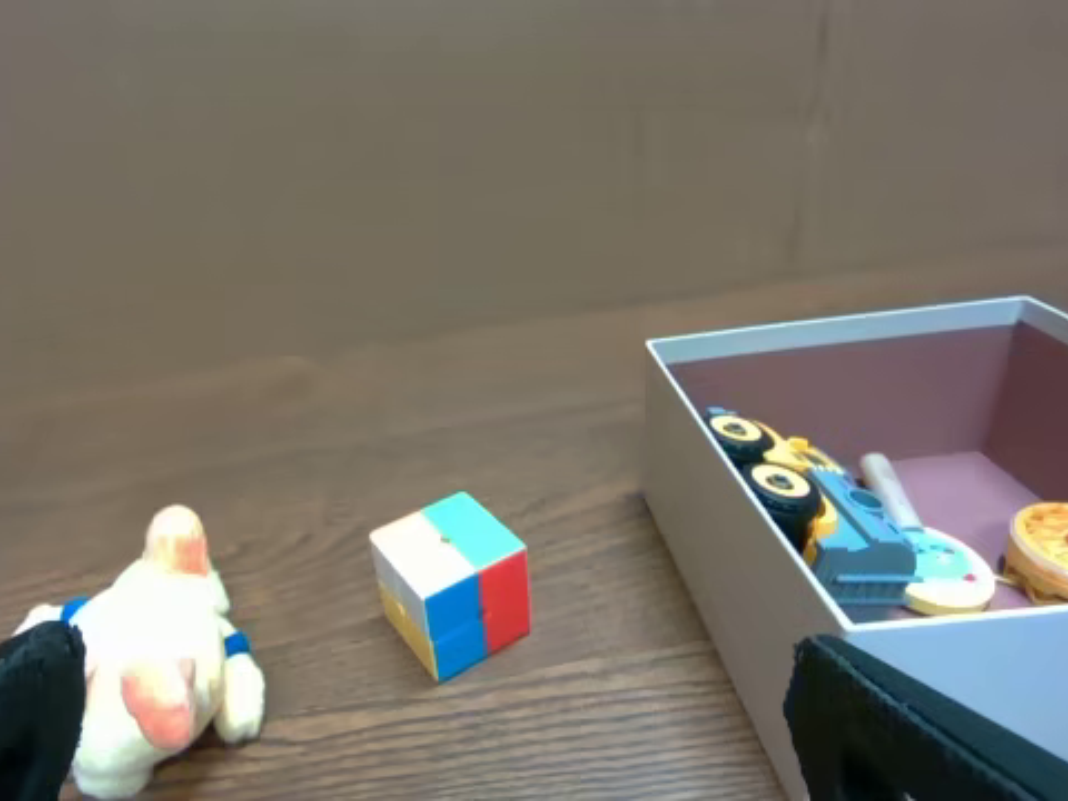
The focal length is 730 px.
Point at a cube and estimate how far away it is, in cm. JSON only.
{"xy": [455, 584], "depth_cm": 27.8}
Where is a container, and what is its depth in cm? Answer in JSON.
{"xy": [728, 523], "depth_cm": 26.4}
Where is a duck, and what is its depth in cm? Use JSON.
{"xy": [161, 655], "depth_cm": 23.8}
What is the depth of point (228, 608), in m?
0.327
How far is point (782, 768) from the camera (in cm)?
24.4
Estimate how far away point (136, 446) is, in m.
0.499
